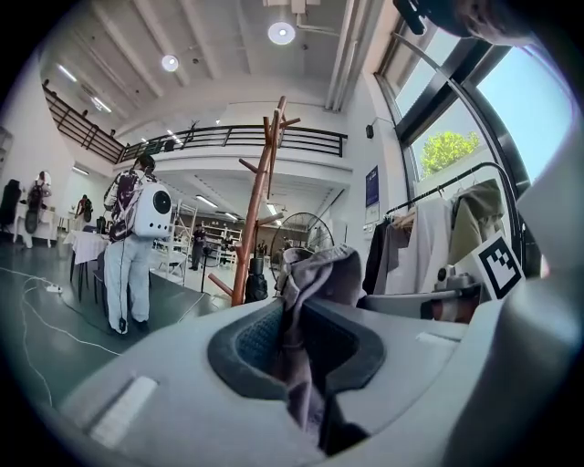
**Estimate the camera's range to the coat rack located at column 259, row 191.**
0.41 m

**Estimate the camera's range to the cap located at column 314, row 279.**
0.11 m

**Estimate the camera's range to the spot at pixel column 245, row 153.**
2.33 m

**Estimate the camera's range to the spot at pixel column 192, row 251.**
3.78 m

